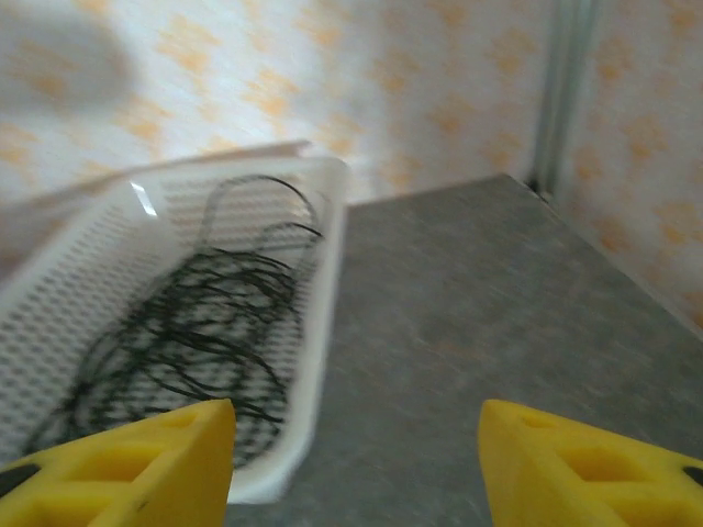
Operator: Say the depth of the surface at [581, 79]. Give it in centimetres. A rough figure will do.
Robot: 50 cm
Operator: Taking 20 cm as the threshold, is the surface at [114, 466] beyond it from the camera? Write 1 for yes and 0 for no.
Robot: 0
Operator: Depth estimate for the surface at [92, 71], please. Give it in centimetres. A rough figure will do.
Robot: 43 cm
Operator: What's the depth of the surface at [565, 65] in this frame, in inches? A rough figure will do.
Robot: 20 in
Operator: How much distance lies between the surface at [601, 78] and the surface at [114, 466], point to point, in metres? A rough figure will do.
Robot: 0.57 m
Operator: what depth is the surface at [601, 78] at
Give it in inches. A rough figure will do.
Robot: 19 in
